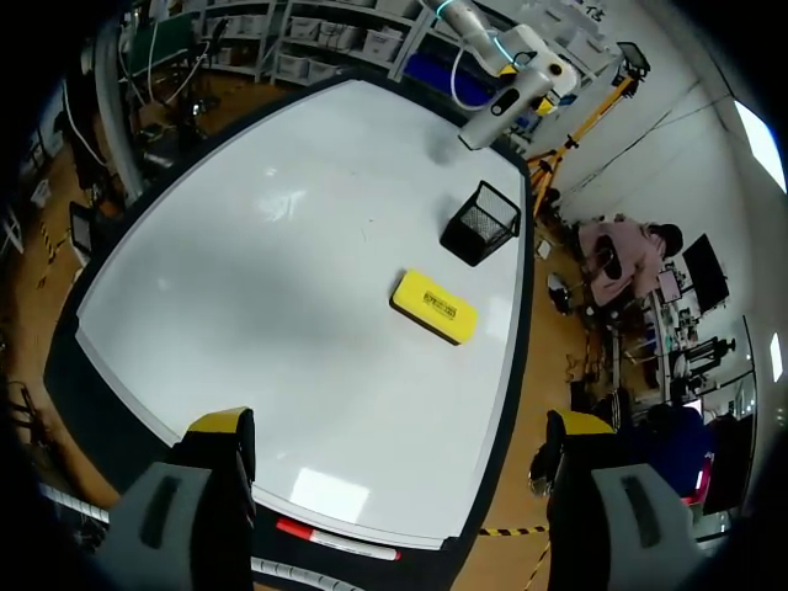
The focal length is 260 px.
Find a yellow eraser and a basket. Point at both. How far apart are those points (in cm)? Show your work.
Yellow eraser: pixel (420, 298), depth ≈ 30.7 cm
Basket: pixel (485, 222), depth ≈ 32.0 cm
Difference in the image plane ≈ 13.5 cm
Depth difference = 32.0 - 30.7 = 1.3 cm
Distance = √(difference in the image plane² + depth difference²) = √(13.5² + 1.3²) = 13.6 cm
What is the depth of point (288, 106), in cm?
40.2
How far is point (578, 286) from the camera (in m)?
1.905
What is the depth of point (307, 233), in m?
0.311
